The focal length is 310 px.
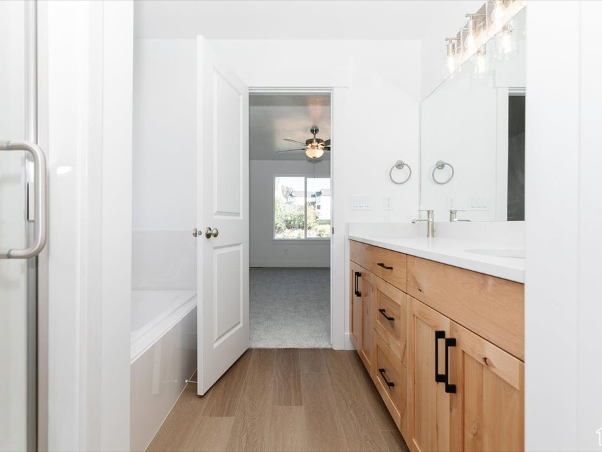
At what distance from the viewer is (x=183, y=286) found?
2280 millimetres

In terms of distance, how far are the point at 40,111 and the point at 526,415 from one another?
111 cm

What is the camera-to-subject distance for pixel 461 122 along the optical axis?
6.06 ft

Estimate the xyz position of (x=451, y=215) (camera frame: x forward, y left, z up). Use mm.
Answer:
(1992, -931, 66)

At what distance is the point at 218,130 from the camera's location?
71.3 inches

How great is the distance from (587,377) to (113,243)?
946 millimetres

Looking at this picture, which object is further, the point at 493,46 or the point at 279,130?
the point at 279,130

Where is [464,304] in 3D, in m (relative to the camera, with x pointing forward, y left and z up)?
(0.80, -0.41, -0.20)

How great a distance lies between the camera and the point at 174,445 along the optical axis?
1236 mm

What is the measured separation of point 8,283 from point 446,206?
83.5 inches

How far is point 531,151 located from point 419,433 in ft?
3.18

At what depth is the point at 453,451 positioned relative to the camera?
838 mm

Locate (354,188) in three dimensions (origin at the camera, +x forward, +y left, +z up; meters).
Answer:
(2.37, -0.40, 0.28)

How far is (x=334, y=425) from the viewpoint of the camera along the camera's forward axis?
1386mm

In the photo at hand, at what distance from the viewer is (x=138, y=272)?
2.25m

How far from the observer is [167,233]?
2293 mm

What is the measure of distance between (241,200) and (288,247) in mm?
4831

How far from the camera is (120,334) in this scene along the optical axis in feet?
2.73

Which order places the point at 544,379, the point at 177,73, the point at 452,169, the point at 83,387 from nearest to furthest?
1. the point at 544,379
2. the point at 83,387
3. the point at 452,169
4. the point at 177,73

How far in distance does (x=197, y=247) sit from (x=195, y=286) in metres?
0.80

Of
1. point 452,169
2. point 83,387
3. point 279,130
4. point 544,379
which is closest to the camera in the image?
point 544,379

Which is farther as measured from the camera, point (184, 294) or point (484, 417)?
point (184, 294)

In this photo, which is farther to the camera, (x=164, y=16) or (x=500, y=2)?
(x=164, y=16)
